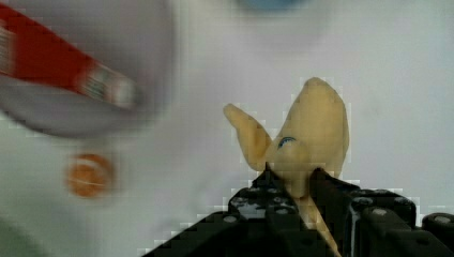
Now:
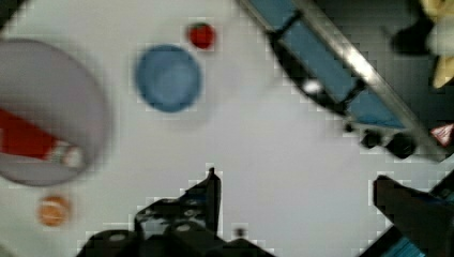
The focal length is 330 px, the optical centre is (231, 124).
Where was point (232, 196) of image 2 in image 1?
out of view
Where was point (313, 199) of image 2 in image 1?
out of view
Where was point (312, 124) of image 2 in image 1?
hidden
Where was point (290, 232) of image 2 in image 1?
out of view
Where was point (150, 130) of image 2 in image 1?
out of view
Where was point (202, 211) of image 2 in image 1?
on the gripper
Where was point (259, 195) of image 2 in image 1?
out of view
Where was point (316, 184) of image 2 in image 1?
out of view
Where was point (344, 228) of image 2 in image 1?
out of view
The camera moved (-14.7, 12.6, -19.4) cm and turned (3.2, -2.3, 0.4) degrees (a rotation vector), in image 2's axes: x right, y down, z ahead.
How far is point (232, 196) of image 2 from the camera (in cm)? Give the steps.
Match in image 1: out of view, so can't triangulate
Depth ≈ 55.4 cm
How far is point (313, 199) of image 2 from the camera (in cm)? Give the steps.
Match in image 1: out of view, so can't triangulate
Depth ≈ 54.7 cm
